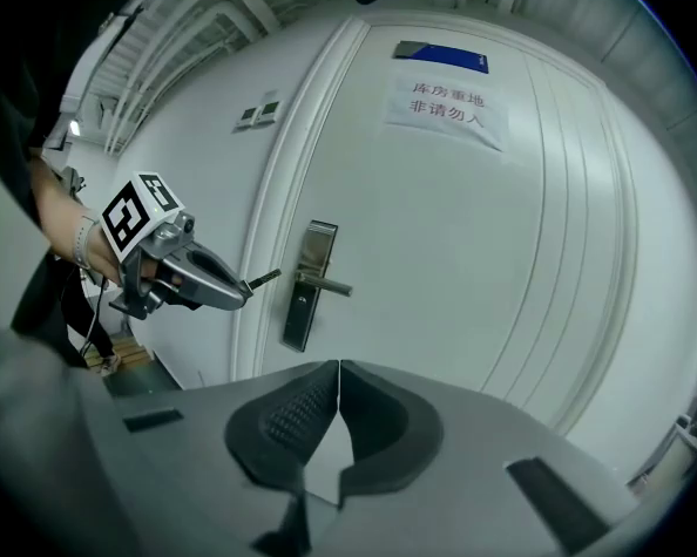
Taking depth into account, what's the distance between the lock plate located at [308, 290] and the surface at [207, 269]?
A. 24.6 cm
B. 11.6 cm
A
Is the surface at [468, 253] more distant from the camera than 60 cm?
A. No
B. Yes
A
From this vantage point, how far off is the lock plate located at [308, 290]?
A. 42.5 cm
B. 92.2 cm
A
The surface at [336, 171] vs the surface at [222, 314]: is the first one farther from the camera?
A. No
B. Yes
A
